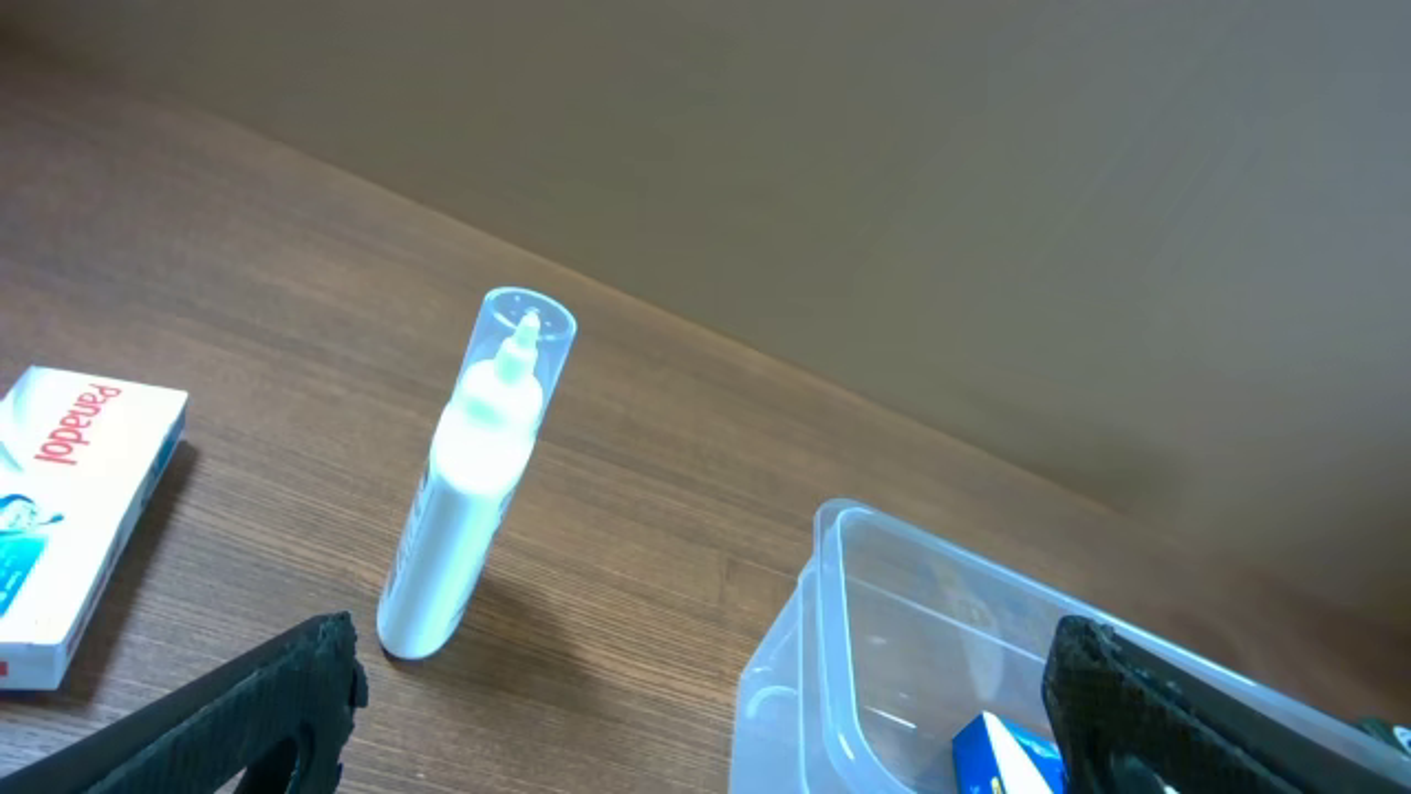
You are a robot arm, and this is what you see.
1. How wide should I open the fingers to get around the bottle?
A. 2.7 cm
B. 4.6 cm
A. 2.7 cm
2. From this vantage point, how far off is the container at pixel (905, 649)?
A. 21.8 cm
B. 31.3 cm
B. 31.3 cm
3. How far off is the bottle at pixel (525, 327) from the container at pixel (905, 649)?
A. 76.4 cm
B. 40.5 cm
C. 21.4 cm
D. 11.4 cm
C. 21.4 cm
